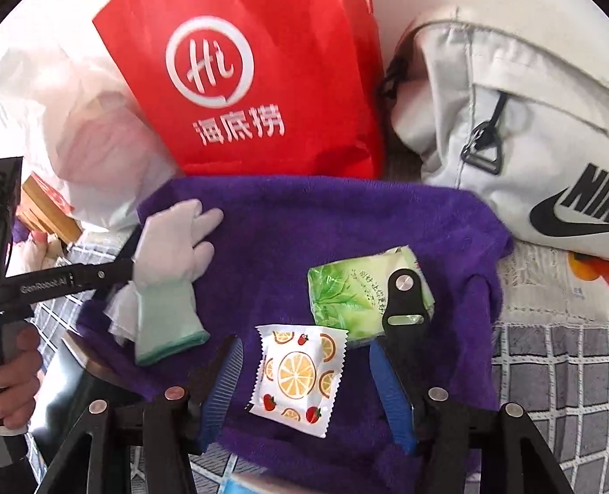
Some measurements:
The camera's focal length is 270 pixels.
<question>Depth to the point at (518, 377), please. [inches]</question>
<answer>4.8 inches.</answer>
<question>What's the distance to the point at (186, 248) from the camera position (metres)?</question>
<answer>0.225 metres.</answer>
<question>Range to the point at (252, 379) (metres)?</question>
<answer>0.167 metres.</answer>
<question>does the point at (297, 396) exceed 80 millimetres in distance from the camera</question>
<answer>Yep.</answer>
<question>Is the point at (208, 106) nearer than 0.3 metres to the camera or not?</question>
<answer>Yep.</answer>
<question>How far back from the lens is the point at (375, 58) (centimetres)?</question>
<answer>18.7 centimetres.</answer>
